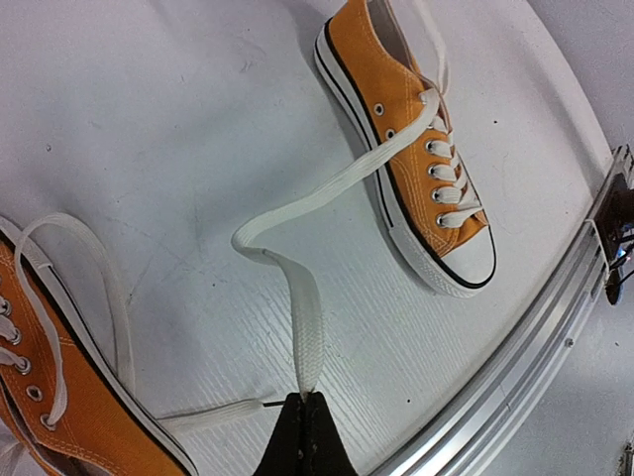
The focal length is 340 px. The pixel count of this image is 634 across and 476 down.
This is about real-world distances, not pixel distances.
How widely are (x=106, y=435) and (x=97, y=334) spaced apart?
0.224ft

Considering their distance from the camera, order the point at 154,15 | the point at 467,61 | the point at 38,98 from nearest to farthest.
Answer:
1. the point at 38,98
2. the point at 154,15
3. the point at 467,61

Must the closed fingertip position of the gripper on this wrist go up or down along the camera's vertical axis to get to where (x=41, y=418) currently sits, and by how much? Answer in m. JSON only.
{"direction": "down", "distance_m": 0.036}

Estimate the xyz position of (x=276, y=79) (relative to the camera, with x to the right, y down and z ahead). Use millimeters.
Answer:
(-25, -118, 244)

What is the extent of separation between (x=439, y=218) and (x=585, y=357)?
33.9 centimetres

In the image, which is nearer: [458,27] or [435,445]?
[435,445]

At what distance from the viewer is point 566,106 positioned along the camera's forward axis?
0.408 metres

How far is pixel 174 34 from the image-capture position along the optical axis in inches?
8.75

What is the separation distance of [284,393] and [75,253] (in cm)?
16.5

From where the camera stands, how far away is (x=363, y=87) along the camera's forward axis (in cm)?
22.4

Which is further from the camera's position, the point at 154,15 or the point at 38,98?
the point at 154,15

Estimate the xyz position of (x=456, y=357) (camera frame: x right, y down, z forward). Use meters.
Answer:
(0.127, 0.108, 0.259)

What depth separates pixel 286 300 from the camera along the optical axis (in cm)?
22.0

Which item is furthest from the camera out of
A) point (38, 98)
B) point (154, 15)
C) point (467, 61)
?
point (467, 61)

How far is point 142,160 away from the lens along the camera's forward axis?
0.203 metres

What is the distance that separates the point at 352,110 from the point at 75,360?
0.819ft

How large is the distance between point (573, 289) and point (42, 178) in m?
0.531

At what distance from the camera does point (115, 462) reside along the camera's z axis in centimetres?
12.2

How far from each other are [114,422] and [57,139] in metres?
0.185

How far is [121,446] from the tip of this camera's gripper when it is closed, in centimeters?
11.8

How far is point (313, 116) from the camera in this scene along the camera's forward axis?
249 mm

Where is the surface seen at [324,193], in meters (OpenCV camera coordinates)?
(0.011, -0.027, 0.236)

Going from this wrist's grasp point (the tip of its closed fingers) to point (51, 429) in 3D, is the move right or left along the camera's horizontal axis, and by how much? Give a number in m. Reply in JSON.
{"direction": "left", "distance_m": 0.120}

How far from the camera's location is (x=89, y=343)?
15.8 cm

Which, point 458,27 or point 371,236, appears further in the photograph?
point 458,27

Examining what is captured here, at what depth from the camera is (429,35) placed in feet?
1.030

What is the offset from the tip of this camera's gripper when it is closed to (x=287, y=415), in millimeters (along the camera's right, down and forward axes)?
(-6, -5, -16)
